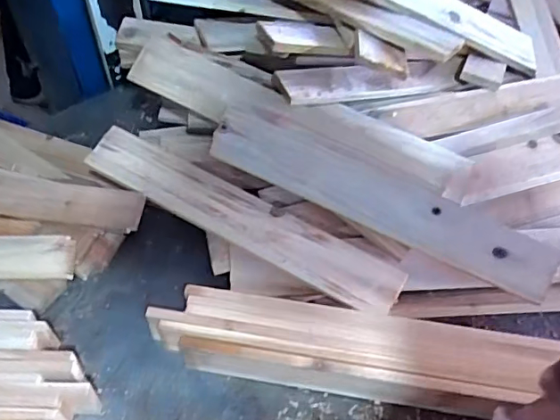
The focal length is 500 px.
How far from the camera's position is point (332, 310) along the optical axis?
646 millimetres

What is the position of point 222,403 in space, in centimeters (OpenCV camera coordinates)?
(-7.4, 24.8, 63.1)

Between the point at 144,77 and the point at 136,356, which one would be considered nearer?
the point at 136,356

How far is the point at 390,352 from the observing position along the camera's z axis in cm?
60.7

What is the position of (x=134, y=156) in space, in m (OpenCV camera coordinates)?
(-0.223, -0.081, 0.755)

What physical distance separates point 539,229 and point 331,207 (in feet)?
0.974

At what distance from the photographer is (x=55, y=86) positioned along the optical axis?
127.7 centimetres

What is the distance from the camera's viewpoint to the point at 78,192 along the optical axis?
2.392 ft

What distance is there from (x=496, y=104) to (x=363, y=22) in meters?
0.240

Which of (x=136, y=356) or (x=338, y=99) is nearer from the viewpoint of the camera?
(x=136, y=356)

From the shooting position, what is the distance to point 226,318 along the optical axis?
0.632m

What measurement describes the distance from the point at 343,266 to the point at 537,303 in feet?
0.818

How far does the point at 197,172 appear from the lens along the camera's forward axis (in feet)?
2.440

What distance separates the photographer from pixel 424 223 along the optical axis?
0.685m

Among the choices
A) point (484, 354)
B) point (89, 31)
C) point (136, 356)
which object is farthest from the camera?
point (89, 31)

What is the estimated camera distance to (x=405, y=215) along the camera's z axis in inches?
26.83

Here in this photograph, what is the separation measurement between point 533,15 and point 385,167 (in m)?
0.464

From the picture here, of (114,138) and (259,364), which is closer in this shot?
(259,364)

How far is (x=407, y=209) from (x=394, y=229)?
0.107 feet

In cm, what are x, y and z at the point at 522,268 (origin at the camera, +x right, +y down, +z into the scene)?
(31.7, 7.8, 67.6)

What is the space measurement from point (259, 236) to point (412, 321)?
0.228m

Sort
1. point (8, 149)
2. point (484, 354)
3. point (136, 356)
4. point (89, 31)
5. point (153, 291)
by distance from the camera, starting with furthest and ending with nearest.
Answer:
point (89, 31)
point (8, 149)
point (153, 291)
point (136, 356)
point (484, 354)

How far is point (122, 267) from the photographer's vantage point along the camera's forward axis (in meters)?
0.753
